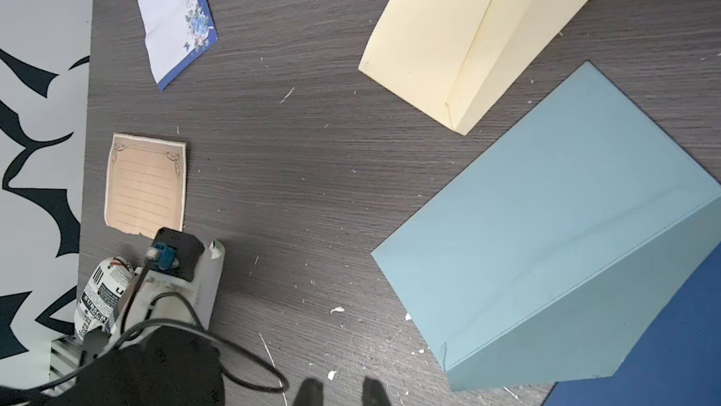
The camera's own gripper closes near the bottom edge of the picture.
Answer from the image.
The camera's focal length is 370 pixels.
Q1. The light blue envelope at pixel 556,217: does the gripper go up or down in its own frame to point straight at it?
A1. down

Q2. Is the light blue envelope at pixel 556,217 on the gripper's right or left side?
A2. right

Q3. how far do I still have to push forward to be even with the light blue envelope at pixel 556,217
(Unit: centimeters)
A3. 16.7 cm

